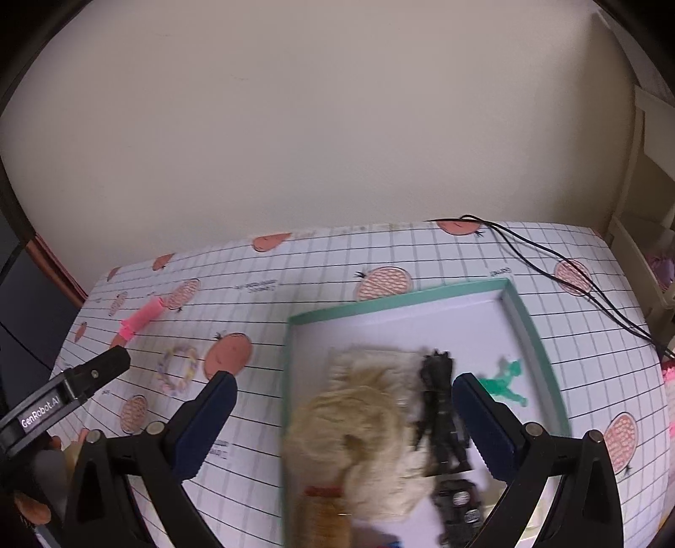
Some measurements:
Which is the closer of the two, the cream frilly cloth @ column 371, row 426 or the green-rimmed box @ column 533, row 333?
The cream frilly cloth

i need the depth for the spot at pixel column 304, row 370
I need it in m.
0.243 metres

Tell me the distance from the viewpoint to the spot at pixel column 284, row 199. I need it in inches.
15.5 inches

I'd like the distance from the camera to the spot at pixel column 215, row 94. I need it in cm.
26.5 centimetres

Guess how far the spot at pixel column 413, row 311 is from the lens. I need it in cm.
25.4 centimetres

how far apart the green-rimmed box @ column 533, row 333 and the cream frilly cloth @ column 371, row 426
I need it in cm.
16.4 centimetres

